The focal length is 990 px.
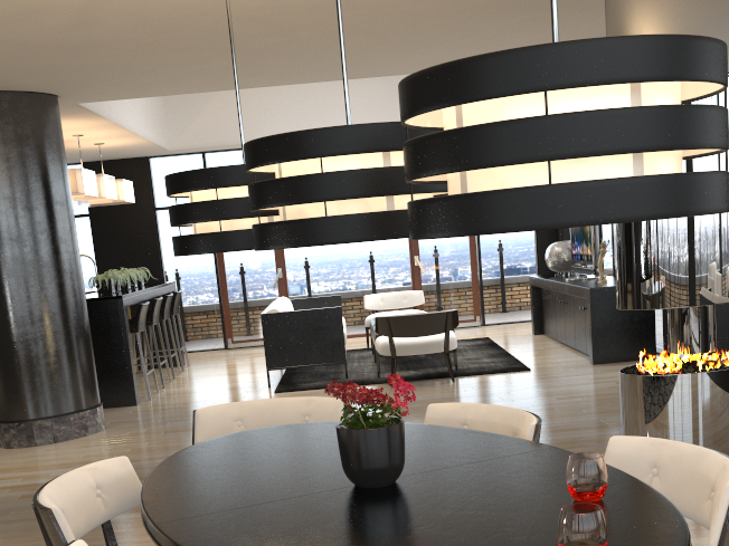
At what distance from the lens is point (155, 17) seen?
5.86 meters

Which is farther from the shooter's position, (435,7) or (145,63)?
(145,63)

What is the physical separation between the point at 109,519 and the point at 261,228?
119 cm

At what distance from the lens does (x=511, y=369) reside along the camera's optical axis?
9.63m

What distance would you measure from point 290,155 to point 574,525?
1.06 meters

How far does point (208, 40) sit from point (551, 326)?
6.42 metres

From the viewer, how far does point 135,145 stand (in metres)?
12.4

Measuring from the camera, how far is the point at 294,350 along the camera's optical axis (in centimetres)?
990

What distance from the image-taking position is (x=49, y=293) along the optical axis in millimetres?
7902

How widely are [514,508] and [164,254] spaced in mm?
12198

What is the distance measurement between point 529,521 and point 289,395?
7.22 meters

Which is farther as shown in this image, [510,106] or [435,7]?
[435,7]

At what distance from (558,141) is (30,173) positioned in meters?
7.03

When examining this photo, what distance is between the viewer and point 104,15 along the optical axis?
570 centimetres

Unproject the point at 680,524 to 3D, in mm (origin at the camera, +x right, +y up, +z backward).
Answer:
(674, -531, -2049)

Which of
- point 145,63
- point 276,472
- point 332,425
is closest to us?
point 276,472

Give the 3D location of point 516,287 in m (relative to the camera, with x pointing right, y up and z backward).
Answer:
(2.15, -0.21, -14.18)

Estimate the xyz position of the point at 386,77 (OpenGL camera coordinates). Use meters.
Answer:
(0.28, 2.51, -13.41)

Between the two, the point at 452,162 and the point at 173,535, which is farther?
the point at 173,535

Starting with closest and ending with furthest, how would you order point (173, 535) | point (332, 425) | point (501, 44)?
point (173, 535), point (332, 425), point (501, 44)

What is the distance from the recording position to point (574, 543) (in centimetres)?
183

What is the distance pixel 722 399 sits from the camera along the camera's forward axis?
5.42m

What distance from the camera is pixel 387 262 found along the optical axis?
15.9m
